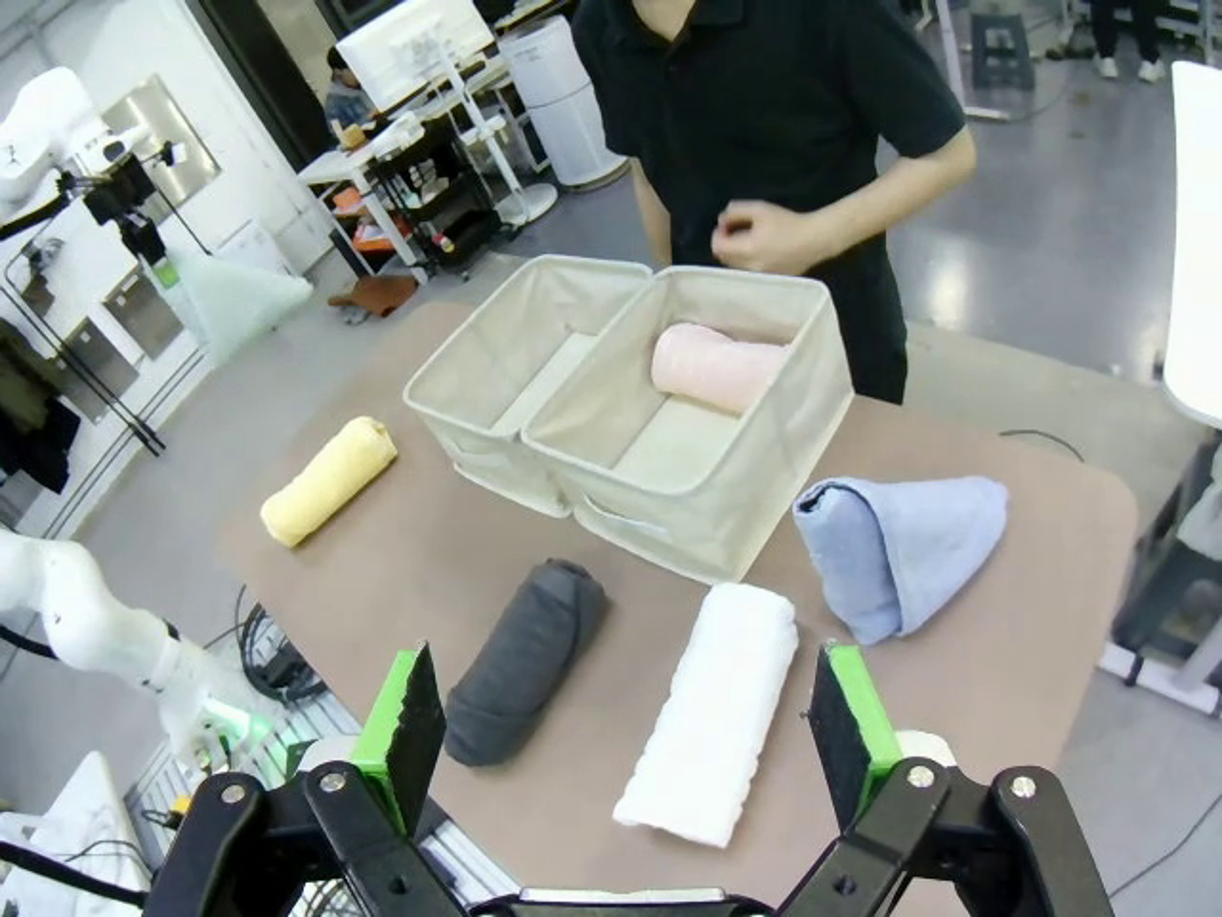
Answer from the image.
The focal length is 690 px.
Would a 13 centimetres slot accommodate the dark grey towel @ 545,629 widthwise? Yes.
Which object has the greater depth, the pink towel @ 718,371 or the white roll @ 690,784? The pink towel.
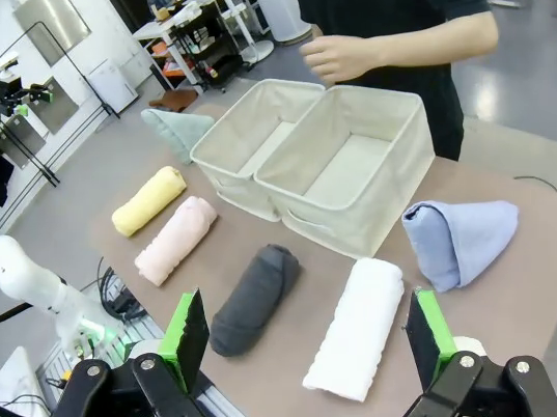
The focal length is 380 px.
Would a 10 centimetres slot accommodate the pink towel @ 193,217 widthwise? Yes.
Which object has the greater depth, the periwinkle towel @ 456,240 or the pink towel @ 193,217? The pink towel.
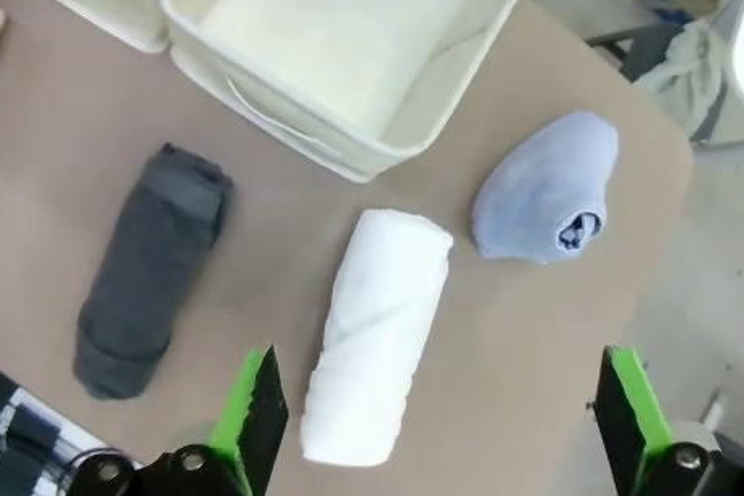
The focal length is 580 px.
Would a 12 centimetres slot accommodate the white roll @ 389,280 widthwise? Yes.
